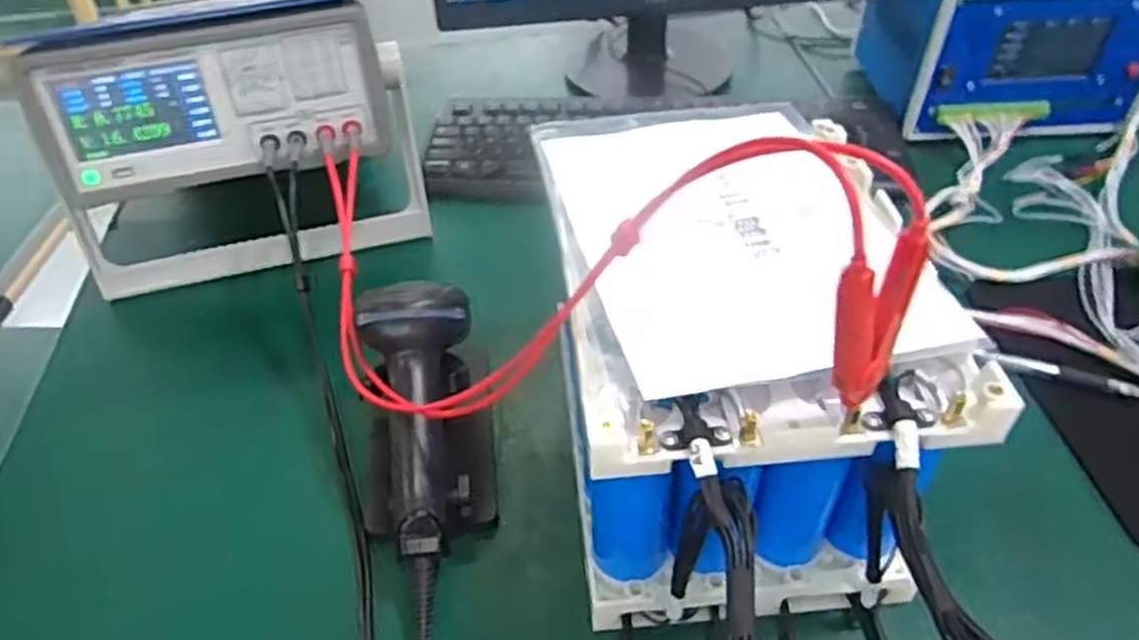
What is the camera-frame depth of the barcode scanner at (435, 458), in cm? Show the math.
Opposite edges: (421, 282), (435, 557)
Physical size parallel to the image plane ≈ 16.3 cm
Size in pixels = √((435 − 421)² + (557 − 282)²) = 275 px
Focal length ≈ 790 px
Distance = focal length × physical size ÷ size in pixels = 790 × 16.3 ÷ 275 = 46.8 cm
